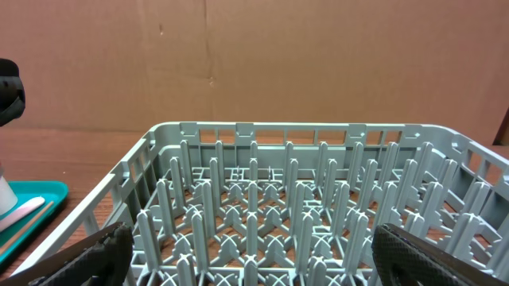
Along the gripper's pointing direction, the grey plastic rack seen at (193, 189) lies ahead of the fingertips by twenty-eight centimetres.
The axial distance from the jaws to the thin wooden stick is nineteen centimetres.
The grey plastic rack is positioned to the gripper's left.
